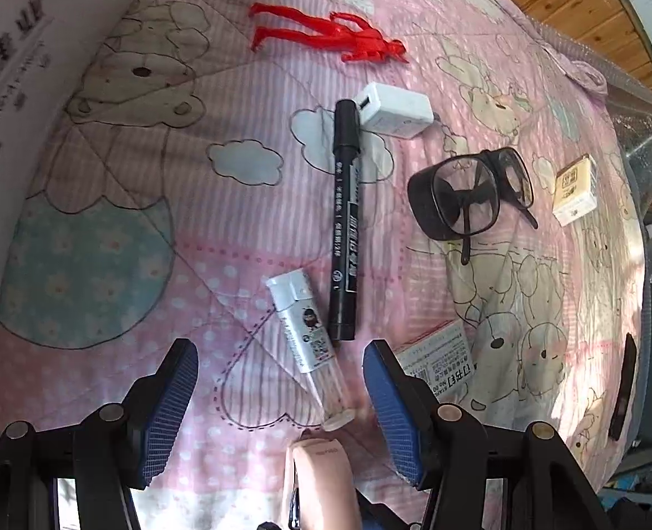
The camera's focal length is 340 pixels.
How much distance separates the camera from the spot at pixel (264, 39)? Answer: Around 18.2 cm
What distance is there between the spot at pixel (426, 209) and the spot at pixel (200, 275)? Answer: Around 13.6 cm
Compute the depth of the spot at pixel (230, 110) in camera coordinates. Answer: Around 16.4 cm
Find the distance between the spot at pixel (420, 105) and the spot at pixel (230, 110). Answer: Around 11.5 cm
